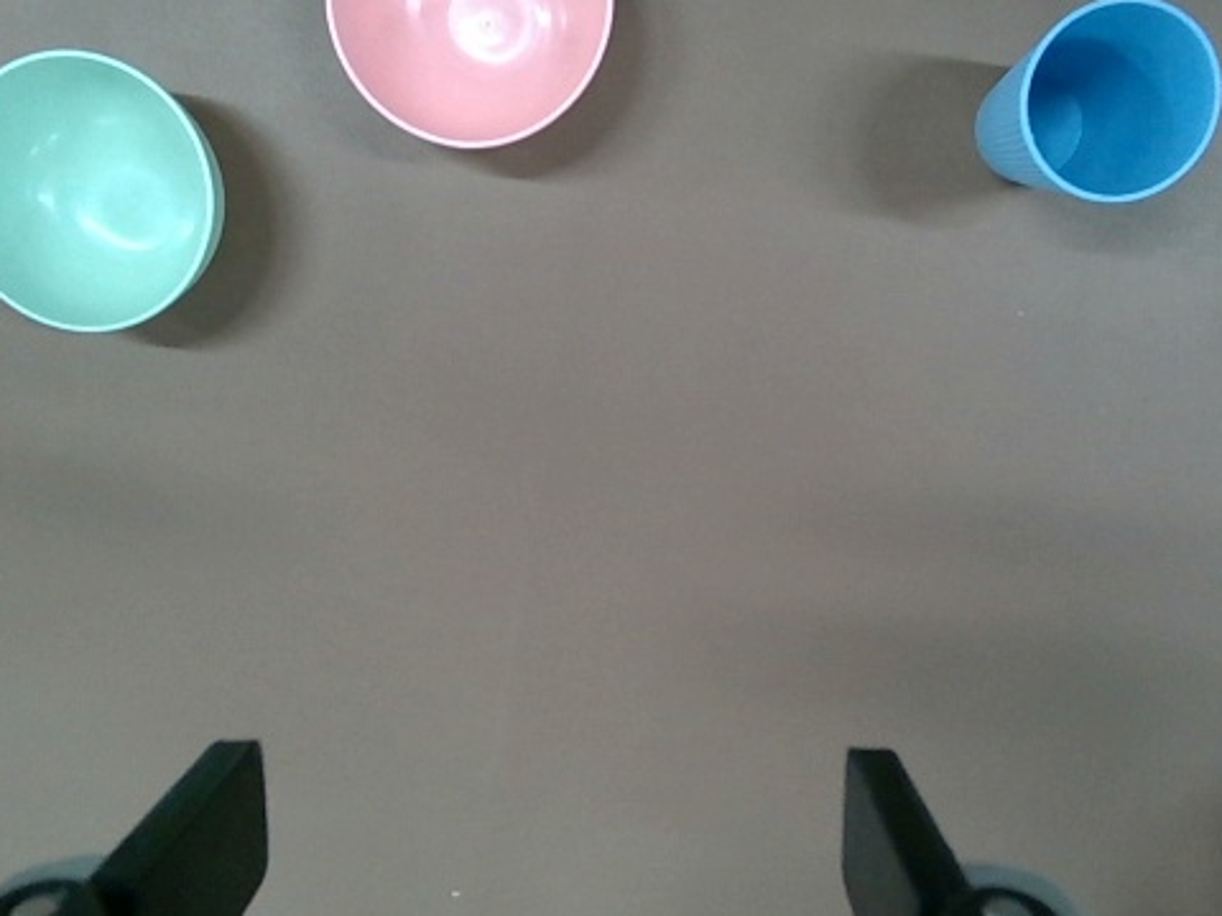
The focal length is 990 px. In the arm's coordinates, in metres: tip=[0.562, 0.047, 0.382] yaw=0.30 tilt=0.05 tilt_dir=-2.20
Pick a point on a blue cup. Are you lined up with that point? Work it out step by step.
Blue cup: pixel (1108, 110)
Where the gripper would land: (632, 418)
Error right in the picture ≈ 0.233 m
Error up in the picture ≈ 0.154 m
Picture right, in the arm's axes = (cos(yaw), sin(yaw)) = (cos(0.30), sin(0.30)) = (0.955, 0.296)
Picture up, in the arm's axes = (-sin(yaw), cos(yaw)) = (-0.296, 0.955)
Move = error right × picture right + error up × picture up = 0.233 × (0.955, 0.296) + 0.154 × (-0.296, 0.955) = (0.177, 0.216) m
Target = tip + move = (0.562, 0.047) + (0.177, 0.216) = (0.739, 0.263) m
Length of the move = √(0.177² + 0.216²) = 0.279 m
Lined up (within 0.02 m)? 0.279 ≥ 0.02, so no
